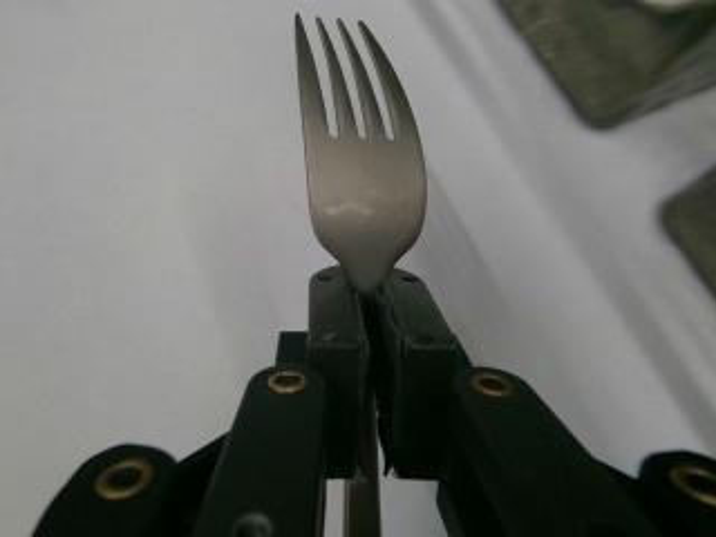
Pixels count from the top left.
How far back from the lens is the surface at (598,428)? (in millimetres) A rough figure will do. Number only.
153

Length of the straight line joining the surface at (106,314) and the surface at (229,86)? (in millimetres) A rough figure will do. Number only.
97

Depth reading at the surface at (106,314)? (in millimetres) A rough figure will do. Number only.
153

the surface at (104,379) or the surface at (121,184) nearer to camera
surface at (104,379)

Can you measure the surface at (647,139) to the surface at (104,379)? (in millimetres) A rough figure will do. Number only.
208

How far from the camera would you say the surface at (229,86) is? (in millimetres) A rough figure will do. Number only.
185

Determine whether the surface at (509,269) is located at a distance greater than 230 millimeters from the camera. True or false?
false

